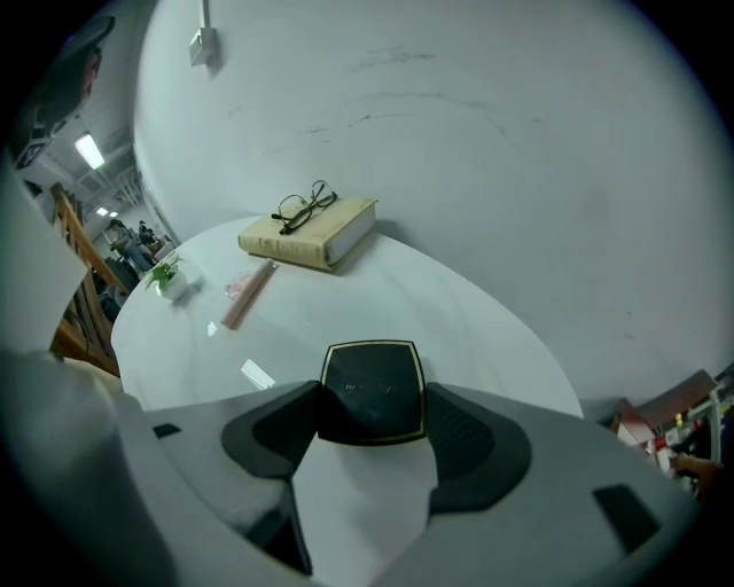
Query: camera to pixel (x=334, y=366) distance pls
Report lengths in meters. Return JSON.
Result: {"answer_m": 0.112}
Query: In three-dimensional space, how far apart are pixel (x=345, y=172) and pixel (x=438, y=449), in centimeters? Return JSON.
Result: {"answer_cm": 39.1}
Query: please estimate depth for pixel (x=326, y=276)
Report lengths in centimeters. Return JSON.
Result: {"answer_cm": 22.5}
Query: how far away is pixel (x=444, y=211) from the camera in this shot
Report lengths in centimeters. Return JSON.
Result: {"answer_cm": 25.0}
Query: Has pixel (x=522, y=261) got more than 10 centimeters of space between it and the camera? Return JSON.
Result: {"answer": true}
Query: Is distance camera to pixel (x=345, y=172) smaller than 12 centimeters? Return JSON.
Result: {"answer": false}
